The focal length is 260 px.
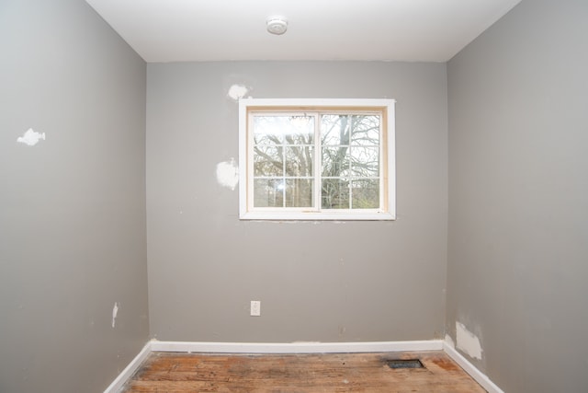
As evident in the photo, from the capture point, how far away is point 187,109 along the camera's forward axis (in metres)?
2.13

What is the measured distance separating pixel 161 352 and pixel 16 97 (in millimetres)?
1998

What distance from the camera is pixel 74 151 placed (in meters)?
1.42

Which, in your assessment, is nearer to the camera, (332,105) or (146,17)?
(146,17)

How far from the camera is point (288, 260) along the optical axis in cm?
216

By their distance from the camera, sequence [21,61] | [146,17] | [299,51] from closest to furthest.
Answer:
[21,61]
[146,17]
[299,51]

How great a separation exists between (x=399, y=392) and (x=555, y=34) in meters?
2.25

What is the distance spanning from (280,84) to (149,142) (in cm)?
118

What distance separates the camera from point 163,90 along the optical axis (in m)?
2.13

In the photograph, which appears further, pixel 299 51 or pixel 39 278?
pixel 299 51

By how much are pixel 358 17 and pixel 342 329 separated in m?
2.30

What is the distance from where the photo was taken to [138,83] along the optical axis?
2.01m

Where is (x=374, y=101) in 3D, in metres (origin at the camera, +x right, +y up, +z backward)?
(0.67, 0.79, -2.14)

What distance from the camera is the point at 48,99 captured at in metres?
1.26

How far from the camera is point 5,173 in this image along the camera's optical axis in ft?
3.48

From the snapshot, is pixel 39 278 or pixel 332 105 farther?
pixel 332 105

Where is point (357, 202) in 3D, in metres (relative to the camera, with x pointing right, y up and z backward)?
(0.56, -0.06, -2.27)

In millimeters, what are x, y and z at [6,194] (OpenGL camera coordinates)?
(-1194, 8, -1069)

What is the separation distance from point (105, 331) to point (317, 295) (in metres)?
1.49

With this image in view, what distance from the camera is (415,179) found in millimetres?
2162

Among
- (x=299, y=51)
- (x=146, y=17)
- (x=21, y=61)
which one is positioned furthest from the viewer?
(x=299, y=51)

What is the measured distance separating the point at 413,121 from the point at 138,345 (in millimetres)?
2839

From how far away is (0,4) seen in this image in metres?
1.05
